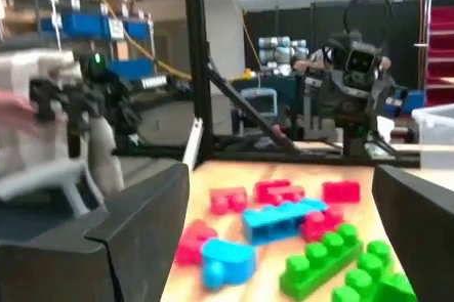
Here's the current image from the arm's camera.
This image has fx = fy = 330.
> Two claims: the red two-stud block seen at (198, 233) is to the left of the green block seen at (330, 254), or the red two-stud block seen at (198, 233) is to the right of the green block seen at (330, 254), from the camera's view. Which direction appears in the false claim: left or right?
right
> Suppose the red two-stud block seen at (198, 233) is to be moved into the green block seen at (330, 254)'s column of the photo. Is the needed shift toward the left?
no
